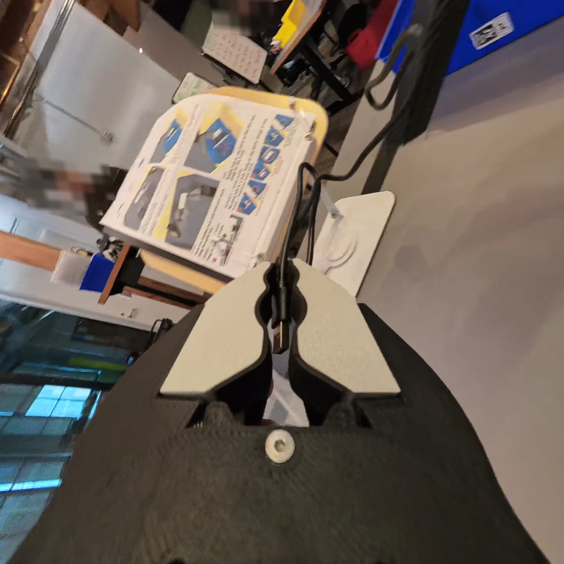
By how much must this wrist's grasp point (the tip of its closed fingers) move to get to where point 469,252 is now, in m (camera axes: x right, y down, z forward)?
(0.228, -0.026, 0.145)

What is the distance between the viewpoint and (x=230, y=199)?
37.5 cm

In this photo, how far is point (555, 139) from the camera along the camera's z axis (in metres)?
0.257

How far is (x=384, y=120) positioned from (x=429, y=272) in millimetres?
381

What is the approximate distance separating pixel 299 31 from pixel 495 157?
2.337m

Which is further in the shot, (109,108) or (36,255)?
(109,108)

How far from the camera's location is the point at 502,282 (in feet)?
0.829

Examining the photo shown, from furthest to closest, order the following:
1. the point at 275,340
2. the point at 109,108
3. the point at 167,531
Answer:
the point at 109,108 → the point at 275,340 → the point at 167,531

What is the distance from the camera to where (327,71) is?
2.093 meters

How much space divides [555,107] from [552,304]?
231 mm

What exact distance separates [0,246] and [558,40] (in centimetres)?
294.6

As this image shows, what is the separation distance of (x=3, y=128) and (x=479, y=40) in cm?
454.8

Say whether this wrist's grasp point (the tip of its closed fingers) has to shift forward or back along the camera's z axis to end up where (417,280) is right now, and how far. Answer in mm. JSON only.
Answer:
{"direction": "forward", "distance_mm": 185}

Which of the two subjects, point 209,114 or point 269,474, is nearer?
point 269,474

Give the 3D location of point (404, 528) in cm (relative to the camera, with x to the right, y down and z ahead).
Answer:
(2.0, 4.1, 3.9)

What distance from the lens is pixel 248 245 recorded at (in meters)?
0.357

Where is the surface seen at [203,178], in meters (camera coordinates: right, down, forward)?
(-0.129, -0.170, 0.389)

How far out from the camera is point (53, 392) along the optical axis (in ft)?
12.786

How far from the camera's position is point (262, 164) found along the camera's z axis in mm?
368

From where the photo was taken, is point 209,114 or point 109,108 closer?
point 209,114

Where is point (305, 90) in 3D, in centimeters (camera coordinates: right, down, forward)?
(35.6, -284.8, 351.6)

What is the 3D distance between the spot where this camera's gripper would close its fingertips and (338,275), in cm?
32.3

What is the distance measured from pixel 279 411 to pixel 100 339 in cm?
472.6

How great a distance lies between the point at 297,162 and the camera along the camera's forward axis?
342mm

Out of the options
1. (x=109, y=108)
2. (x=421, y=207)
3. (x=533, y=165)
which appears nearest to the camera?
(x=533, y=165)

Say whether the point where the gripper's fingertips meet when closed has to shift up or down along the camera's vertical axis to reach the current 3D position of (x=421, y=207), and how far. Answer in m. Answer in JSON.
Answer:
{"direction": "up", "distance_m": 0.103}

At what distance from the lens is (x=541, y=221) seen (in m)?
0.244
